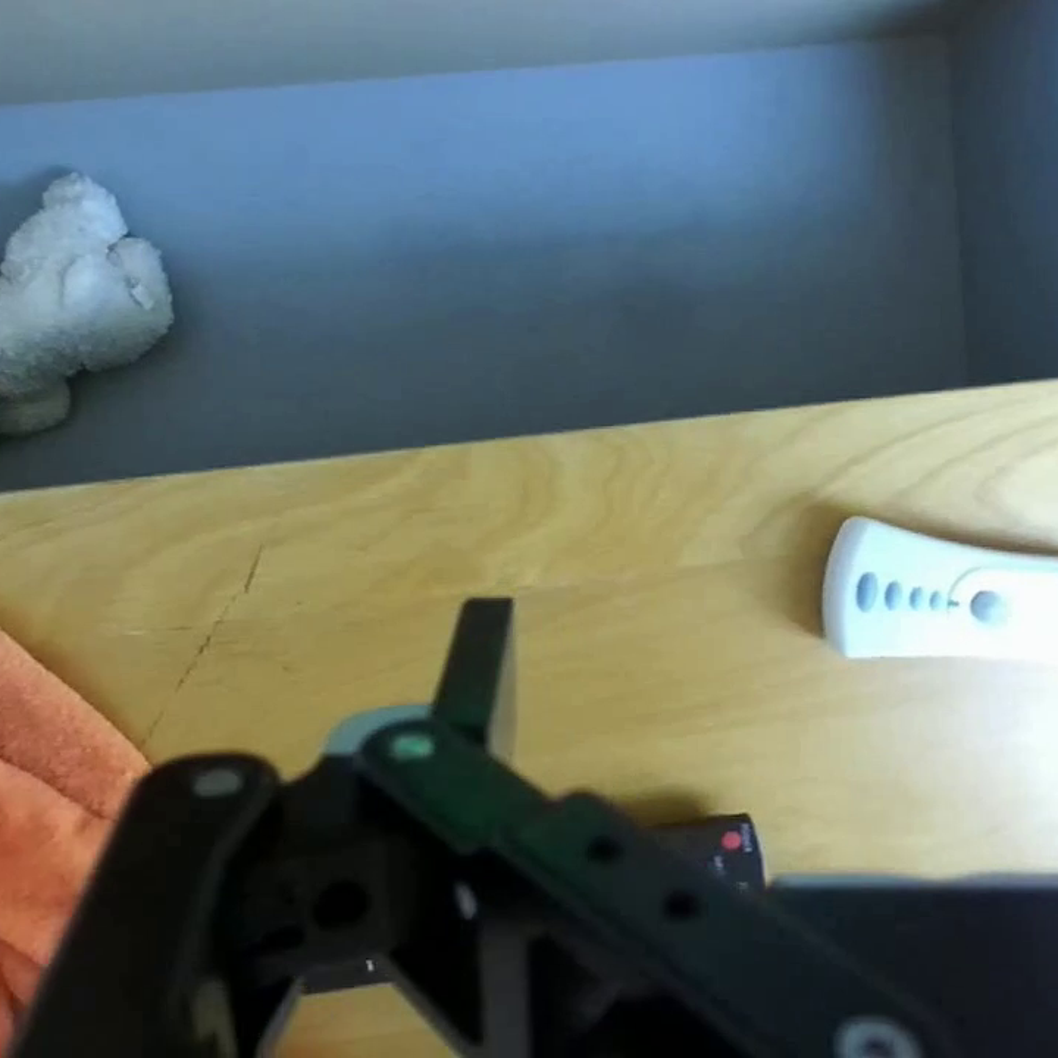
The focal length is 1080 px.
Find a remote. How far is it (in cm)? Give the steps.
Position in the image: (932, 597)
Edges: (955, 656), (977, 546)
Span in the image = sqrt((977 - 955)^2 + (656 - 546)^2) = 112 px
Real span: about 5.0 cm
Distance = focal length * real span / span in the image = 1080 * 5.0 / 112 = 48.2 cm
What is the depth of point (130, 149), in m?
0.711
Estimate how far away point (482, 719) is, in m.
0.126
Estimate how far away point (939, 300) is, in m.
0.761
